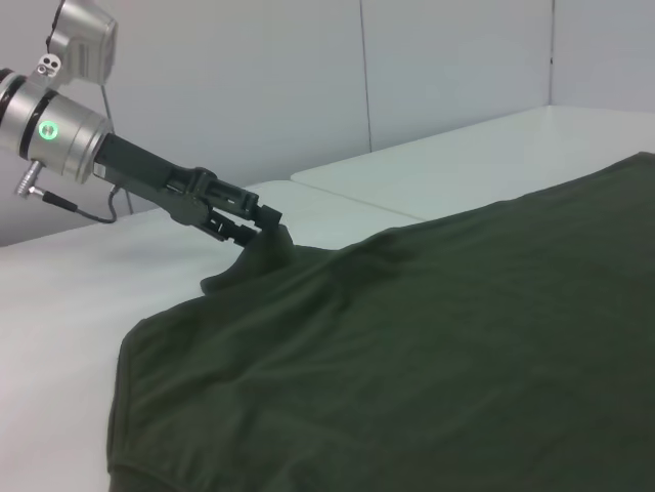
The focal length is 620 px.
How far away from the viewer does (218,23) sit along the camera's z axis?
0.807 meters

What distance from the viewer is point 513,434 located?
326 mm

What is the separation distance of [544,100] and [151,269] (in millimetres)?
863

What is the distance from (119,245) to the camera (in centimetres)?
67.4

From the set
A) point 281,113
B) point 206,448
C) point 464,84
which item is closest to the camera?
point 206,448

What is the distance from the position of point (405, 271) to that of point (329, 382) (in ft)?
0.561

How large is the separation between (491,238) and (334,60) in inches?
17.51

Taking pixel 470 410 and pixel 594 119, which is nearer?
pixel 470 410

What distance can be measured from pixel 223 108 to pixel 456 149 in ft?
1.165

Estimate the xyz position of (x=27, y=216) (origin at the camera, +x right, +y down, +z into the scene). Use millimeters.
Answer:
(-372, -38, 760)

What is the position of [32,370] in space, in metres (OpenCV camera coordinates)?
(-0.213, 0.087, 0.442)

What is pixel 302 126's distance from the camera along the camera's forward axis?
92.0 centimetres

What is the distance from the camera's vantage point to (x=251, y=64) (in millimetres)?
848

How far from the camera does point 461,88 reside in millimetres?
1059

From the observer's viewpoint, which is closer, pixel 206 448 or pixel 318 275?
pixel 206 448

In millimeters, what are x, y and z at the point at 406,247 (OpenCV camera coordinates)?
(68, 0, 576)

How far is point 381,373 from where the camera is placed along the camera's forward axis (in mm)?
389

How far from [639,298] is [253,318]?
28.2 centimetres

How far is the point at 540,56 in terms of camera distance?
44.42 inches

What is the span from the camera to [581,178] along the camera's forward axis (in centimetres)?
73.7

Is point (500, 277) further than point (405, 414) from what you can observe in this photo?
Yes

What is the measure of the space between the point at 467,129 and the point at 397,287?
25.26 inches

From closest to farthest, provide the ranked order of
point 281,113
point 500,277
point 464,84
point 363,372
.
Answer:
1. point 363,372
2. point 500,277
3. point 281,113
4. point 464,84
